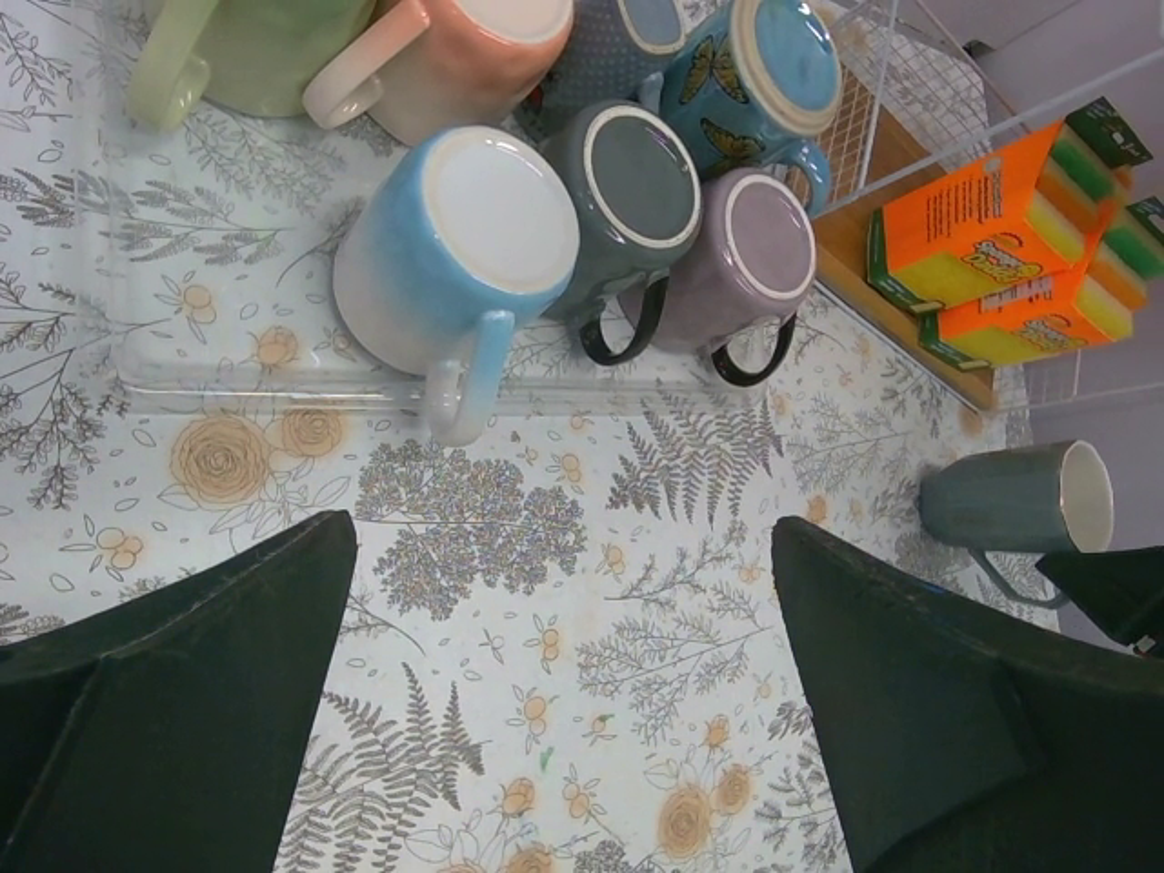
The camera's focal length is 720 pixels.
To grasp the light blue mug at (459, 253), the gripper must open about 0.08 meters.
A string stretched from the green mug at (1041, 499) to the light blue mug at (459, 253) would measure 0.44 meters.
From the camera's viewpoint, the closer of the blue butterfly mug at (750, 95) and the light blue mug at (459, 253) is the light blue mug.
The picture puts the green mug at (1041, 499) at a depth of 0.49 meters.
